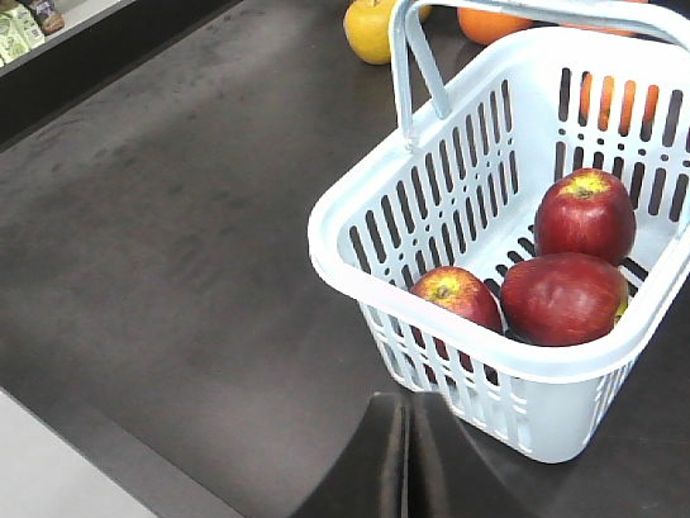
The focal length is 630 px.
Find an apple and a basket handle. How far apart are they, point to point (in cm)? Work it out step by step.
Apple: at (561, 298), depth: about 37.1 cm
Basket handle: at (651, 19), depth: about 27.5 cm
Gap in the image plane: about 12.4 cm
Depth gap = 37.1 - 27.5 = 9.6 cm
Total distance = sqrt(gap in the image plane^2 + depth gap^2) = sqrt(12.4^2 + 9.6^2) = 15.7 cm
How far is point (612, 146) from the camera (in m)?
0.473
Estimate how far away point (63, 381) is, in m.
0.485
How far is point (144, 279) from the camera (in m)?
0.562
